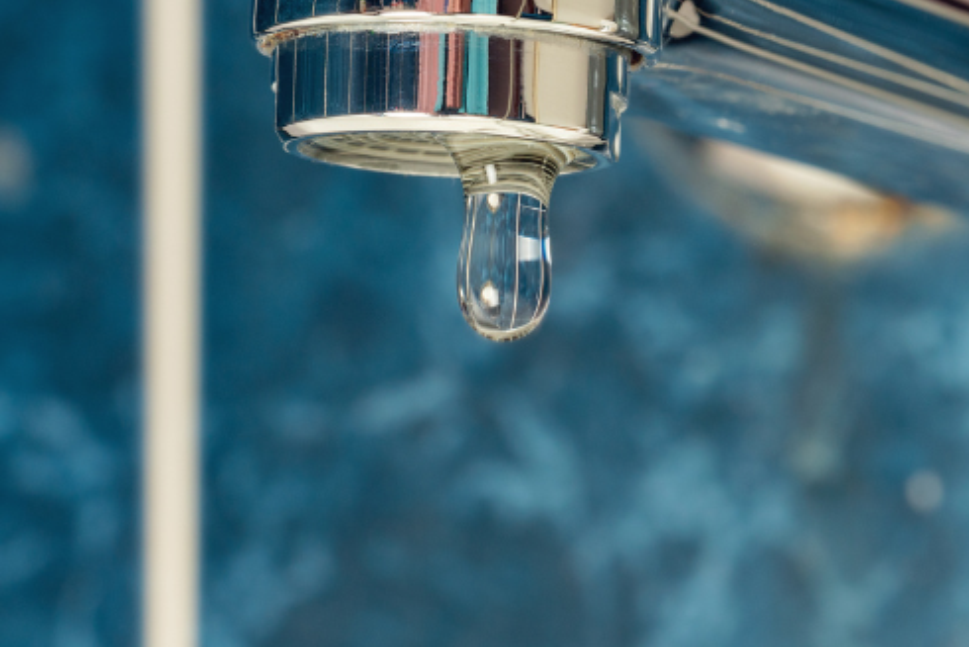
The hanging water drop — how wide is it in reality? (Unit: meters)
Approximately 0.006 meters.
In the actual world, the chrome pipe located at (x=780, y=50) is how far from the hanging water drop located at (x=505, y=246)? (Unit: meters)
approx 0.025 meters
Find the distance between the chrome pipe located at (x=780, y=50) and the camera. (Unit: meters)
The chrome pipe located at (x=780, y=50) sits about 0.184 meters away.
